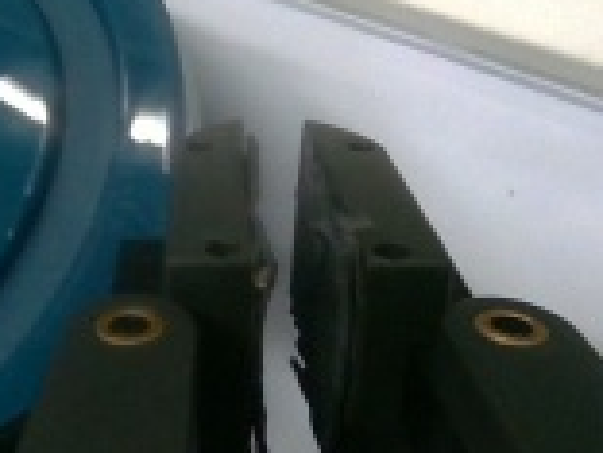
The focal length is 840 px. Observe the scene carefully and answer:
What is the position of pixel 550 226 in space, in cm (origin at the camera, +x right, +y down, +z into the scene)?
(5.3, 0.0, 19.0)

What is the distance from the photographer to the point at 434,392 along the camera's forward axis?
7.3cm

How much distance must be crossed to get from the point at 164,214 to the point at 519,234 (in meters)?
0.109

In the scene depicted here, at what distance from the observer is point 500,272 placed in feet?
0.607

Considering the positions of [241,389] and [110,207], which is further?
[110,207]

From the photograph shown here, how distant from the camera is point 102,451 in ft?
0.185

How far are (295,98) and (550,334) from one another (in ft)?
0.476

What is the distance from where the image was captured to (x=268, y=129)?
20.6cm

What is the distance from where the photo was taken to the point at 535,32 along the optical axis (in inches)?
7.82

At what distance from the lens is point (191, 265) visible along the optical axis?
73 millimetres

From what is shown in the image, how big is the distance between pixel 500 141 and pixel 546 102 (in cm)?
1.6

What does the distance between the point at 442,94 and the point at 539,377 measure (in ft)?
0.489

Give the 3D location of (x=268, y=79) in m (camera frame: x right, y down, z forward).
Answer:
(-0.009, -0.038, 0.213)

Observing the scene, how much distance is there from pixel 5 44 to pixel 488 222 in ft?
0.361

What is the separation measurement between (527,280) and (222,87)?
3.39 inches

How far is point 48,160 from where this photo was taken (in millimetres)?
123

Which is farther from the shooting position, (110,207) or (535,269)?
(535,269)

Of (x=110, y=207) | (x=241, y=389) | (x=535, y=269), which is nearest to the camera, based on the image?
(x=241, y=389)

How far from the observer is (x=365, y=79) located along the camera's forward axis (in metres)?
0.212

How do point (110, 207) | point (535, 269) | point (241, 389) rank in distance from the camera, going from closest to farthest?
point (241, 389), point (110, 207), point (535, 269)

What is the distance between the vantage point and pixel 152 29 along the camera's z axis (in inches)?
5.27

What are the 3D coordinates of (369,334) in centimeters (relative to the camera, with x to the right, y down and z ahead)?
(0.6, 0.9, 7.6)
